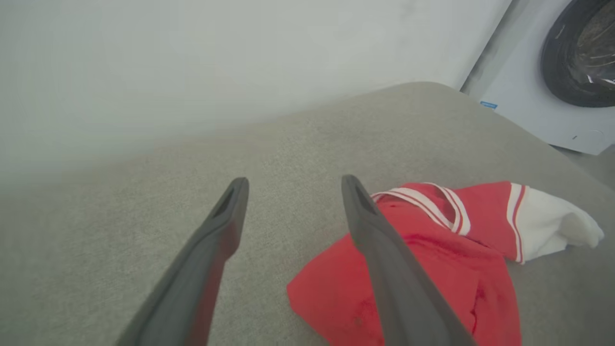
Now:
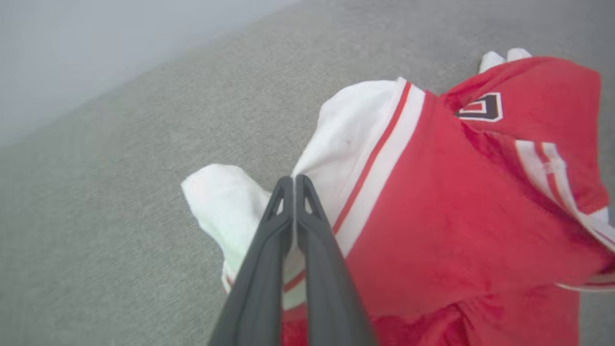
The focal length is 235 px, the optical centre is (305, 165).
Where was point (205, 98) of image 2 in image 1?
[179, 200]
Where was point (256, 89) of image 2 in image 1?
hidden
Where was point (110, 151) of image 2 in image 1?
[71, 243]
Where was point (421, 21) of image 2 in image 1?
[377, 152]
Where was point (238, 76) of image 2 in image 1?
[215, 182]
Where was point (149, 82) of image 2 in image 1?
[129, 173]
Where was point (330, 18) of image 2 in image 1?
[304, 139]
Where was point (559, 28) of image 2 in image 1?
[489, 168]
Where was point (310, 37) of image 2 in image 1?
[285, 153]
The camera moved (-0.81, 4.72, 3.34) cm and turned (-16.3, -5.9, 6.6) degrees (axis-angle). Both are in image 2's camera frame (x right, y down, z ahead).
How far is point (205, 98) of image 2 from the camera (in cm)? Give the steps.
Same point in image 1: (179, 200)
Lens distortion: small
Corrected for the turn = (179, 200) rotated by (16.3, 5.9, -6.6) degrees = (210, 145)
Disparity in y = 145 − 98 = 47 px
Pixels from centre = 145 − 165 = -20 px
Depth = (focal length × move down − pixels from centre × move ahead) / disparity = (235 × 4.72 − (-20) × 3.34) / 47 = (1109.2 − (-66.8)) / 47 = 1176 / 47 = 25.0 cm
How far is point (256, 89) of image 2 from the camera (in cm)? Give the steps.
Same point in image 1: hidden, so can't triangulate
Depth ≈ 24.4 cm
